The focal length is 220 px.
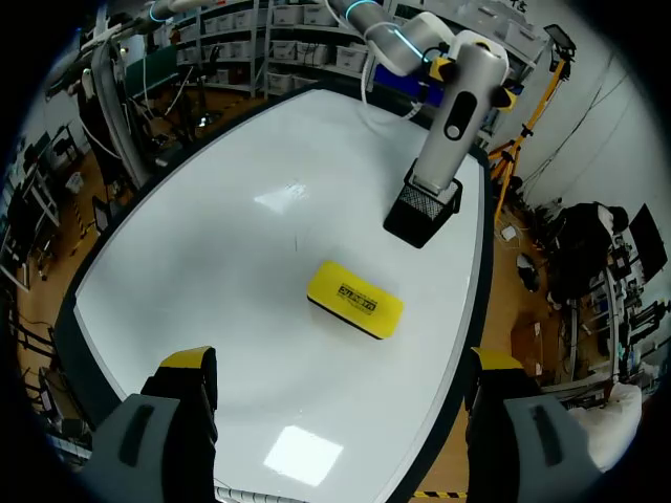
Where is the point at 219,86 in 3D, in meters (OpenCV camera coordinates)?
(-1.604, -2.249, 1.940)

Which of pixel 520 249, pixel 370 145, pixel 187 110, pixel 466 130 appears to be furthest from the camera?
pixel 520 249

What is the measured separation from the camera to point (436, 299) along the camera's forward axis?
29.0 centimetres

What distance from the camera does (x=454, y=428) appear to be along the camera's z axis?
837mm

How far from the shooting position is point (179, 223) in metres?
0.277

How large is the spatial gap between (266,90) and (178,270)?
2.568 metres

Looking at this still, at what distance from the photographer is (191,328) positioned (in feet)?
0.704

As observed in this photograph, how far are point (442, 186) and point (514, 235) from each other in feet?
6.393

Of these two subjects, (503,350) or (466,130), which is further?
(503,350)

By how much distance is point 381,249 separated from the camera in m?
0.313

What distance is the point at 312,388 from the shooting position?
0.212 m

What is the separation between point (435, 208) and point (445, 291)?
12.6cm

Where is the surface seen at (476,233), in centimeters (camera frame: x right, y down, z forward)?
(26.3, -4.5, 37.0)

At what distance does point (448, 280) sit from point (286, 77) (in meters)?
2.401

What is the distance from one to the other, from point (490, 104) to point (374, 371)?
1.039ft

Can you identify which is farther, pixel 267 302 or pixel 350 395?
pixel 267 302

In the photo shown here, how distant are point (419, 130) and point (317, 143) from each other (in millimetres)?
330

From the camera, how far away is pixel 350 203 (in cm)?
34.5

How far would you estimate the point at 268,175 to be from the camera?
348 millimetres

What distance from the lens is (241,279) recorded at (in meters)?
0.258

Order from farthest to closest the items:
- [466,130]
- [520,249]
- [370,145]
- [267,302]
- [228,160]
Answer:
[520,249]
[370,145]
[228,160]
[267,302]
[466,130]

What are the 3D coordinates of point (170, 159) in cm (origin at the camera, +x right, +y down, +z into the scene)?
(-102.1, -57.9, 93.7)

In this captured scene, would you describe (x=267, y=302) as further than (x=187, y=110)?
No
